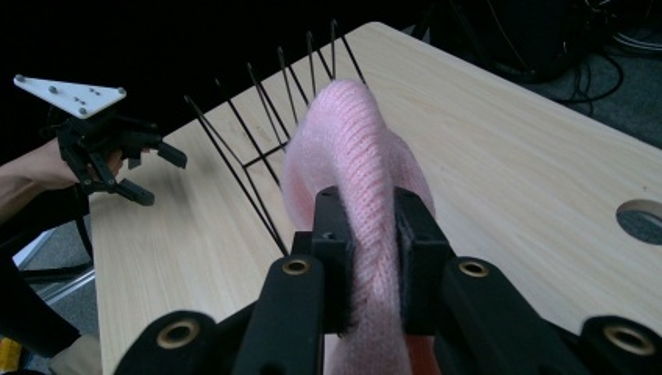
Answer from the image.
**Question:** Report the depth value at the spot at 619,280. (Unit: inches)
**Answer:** ~11 in

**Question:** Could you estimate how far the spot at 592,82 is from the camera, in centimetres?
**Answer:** ~136 cm

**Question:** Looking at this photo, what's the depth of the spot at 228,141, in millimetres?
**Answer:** ~538 mm

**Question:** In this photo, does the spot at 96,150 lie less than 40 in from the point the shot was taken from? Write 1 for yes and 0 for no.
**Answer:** 1

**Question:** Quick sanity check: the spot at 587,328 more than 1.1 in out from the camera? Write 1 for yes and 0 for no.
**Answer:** 1

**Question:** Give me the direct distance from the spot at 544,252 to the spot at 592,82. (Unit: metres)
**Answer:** ~1.44 m

